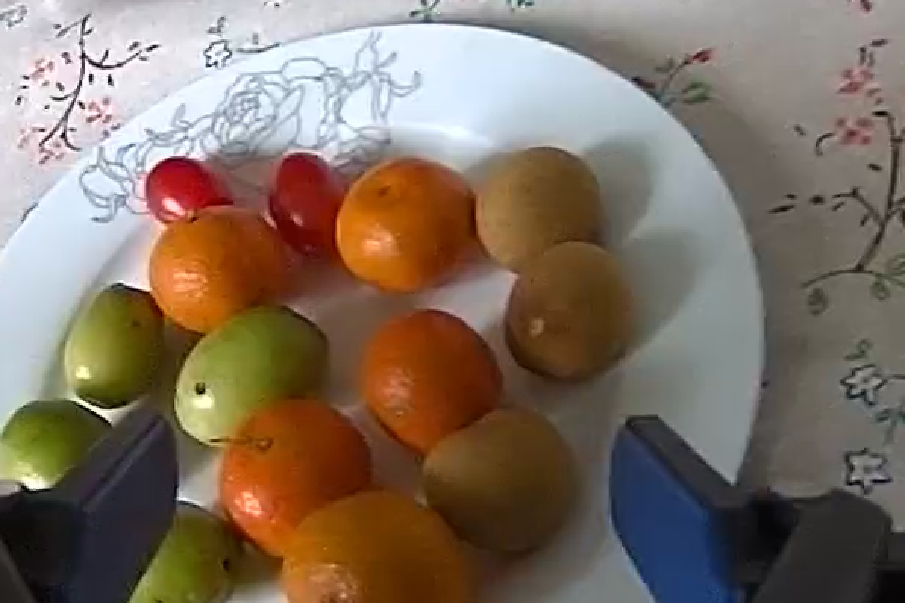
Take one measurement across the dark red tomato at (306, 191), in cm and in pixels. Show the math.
Physical size ≈ 2.5 cm
Edges: (297, 251), (312, 153)
Apparent size = sqrt((312 - 297)^2 + (251 - 153)^2) = 99 px
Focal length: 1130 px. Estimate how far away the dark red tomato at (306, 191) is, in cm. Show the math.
Distance from the camera = focal length * physical size / apparent size = 1130 * 2.5 / 99 = 28.5 cm
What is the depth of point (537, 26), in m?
0.319
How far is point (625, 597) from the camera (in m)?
0.198
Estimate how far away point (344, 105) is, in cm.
31.0
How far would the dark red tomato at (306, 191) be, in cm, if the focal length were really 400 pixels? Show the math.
Distance from the camera = focal length * physical size / apparent size = 400 * 2.5 / 99 = 10.1 cm
